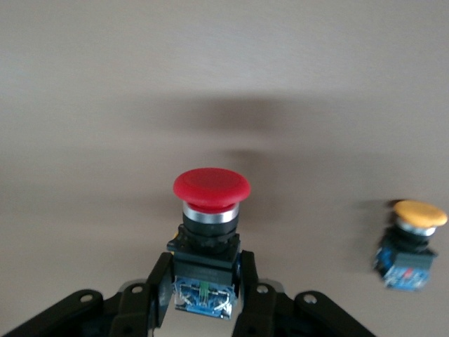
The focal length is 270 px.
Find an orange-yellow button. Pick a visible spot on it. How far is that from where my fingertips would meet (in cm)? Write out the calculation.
Where the fingertips would meet: at (208, 268), depth ~ 16.4 cm
Orange-yellow button: at (414, 242), depth ~ 24.1 cm
Forward = object depth - fingertip depth = 24.1 - 16.4 = 7.7 cm
Right of the fingertips ~ 17.9 cm
Down from the fingertips ~ 0.6 cm
Distance = sqrt(forward**2 + right**2 + down**2) = sqrt(7.7**2 + 17.9**2 + 0.6**2) = 19.5 cm
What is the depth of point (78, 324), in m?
0.098
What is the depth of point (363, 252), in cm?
27.6
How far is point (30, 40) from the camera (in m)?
0.241
